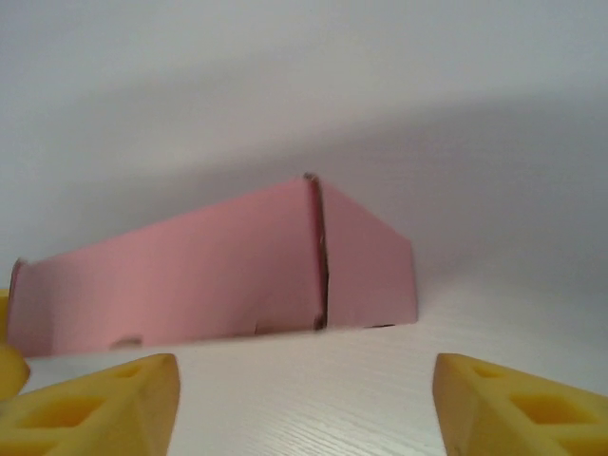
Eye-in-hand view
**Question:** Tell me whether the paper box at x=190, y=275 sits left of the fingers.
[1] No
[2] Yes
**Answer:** 2

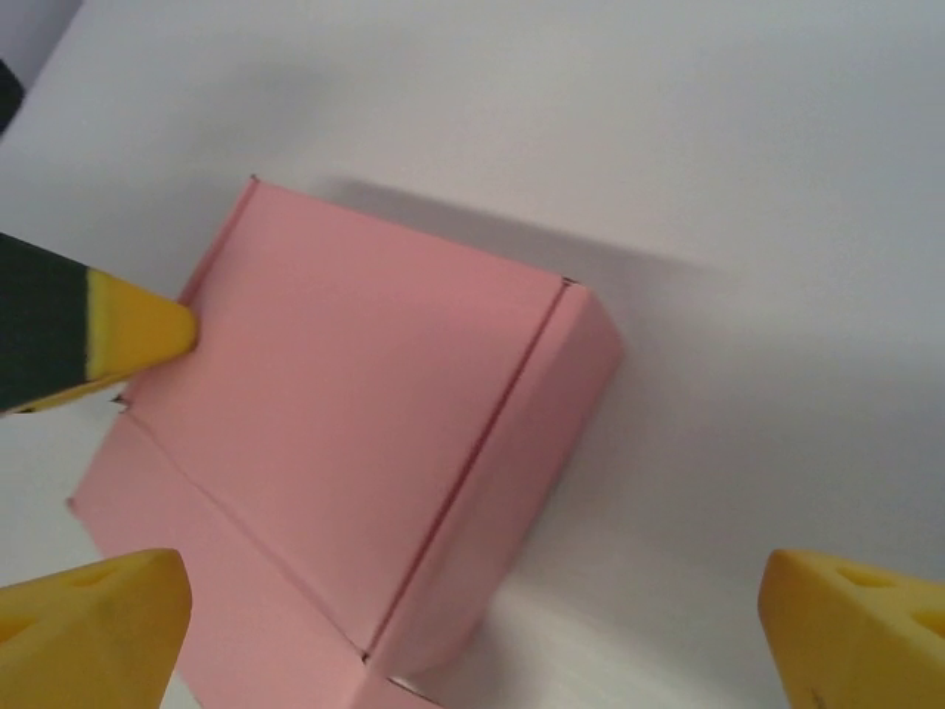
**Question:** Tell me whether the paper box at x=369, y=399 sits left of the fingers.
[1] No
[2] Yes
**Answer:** 2

